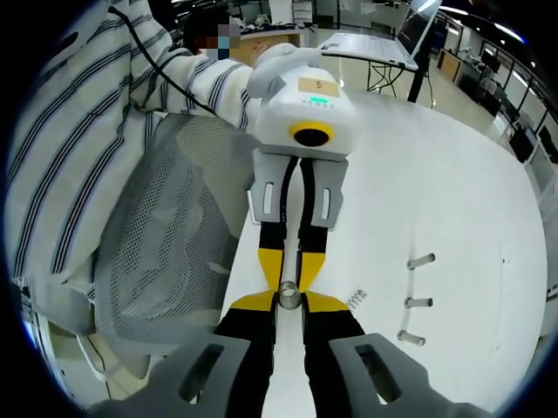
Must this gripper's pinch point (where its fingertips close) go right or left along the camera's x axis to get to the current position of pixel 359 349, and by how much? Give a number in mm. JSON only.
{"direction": "right", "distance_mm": 23}

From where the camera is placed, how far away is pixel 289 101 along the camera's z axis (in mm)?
92

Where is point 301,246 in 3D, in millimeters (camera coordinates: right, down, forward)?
(13, 29, 155)

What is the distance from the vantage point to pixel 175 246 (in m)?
0.22

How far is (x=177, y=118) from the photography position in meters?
0.23

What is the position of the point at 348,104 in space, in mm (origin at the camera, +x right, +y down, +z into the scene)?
(37, -65, 93)

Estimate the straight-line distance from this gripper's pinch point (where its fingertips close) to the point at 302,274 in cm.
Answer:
3.0

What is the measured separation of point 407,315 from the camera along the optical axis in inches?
7.77

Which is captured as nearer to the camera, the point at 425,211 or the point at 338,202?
the point at 338,202

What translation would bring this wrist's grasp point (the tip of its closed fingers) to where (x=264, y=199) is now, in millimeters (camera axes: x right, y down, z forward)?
(-22, -72, 28)

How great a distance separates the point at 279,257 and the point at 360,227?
6.55 inches

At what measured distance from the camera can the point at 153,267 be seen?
0.19 meters

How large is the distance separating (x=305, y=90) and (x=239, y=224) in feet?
0.90

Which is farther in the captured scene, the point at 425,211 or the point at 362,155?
the point at 362,155

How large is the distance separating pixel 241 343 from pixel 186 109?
0.30 m

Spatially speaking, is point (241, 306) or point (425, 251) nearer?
point (241, 306)

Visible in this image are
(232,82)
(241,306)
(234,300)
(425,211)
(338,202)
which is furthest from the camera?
(425,211)

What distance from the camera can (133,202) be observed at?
172 millimetres

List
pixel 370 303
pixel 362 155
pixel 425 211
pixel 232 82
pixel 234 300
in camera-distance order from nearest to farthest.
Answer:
pixel 232 82 → pixel 370 303 → pixel 234 300 → pixel 425 211 → pixel 362 155

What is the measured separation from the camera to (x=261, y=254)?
15.1 centimetres

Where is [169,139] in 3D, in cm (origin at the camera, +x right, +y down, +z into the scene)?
(-17.3, -10.7, 21.9)

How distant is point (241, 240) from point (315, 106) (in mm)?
230

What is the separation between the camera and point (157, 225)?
0.658ft

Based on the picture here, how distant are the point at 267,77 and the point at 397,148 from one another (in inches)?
13.57

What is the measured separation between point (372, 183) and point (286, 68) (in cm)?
25.7

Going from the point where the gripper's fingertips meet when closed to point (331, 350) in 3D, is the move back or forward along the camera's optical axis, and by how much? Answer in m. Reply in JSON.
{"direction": "back", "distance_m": 0.076}

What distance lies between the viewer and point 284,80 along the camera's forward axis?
0.10 m
